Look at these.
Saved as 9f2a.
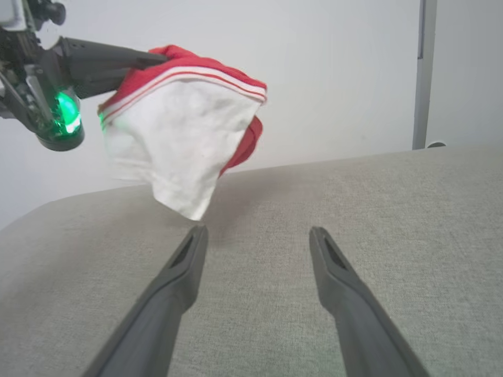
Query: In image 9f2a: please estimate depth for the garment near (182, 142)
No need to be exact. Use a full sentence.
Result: The garment near (182, 142) appears at a camera distance of 22 centimeters.
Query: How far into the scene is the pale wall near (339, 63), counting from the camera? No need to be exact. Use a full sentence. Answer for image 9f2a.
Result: Measured from the camera, the pale wall near (339, 63) is 49 centimeters away.
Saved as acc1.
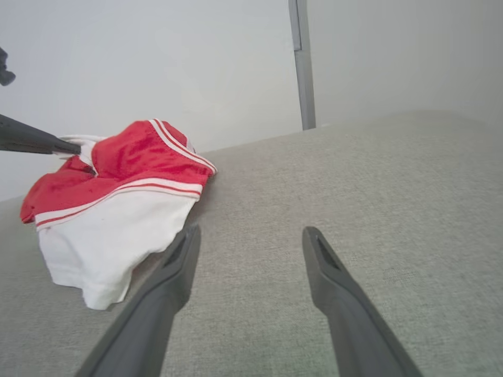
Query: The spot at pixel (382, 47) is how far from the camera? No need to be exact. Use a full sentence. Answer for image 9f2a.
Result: The z-distance from the camera to the spot at pixel (382, 47) is 46 centimeters.
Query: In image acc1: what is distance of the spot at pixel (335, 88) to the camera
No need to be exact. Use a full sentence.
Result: From where the picture was taken, the spot at pixel (335, 88) is about 58 centimeters away.
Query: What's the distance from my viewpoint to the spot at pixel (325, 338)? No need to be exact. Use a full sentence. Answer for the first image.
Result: The spot at pixel (325, 338) is at a depth of 17 centimeters.
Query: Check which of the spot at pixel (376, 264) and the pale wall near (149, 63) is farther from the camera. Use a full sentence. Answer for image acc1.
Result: Out of the spot at pixel (376, 264) and the pale wall near (149, 63), the one further from the camera is the pale wall near (149, 63).
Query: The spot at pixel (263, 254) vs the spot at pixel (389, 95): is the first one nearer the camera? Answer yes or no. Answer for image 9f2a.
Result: Yes
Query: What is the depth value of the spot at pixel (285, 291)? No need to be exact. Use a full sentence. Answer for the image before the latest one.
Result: The estimated depth of the spot at pixel (285, 291) from the camera is 20 centimeters.
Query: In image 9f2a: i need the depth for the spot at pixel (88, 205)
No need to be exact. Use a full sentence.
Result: In camera coordinates, the spot at pixel (88, 205) has a depth of 49 centimeters.
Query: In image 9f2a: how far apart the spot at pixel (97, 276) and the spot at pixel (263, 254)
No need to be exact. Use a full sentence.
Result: A string stretched from the spot at pixel (97, 276) to the spot at pixel (263, 254) would measure 19 centimeters.
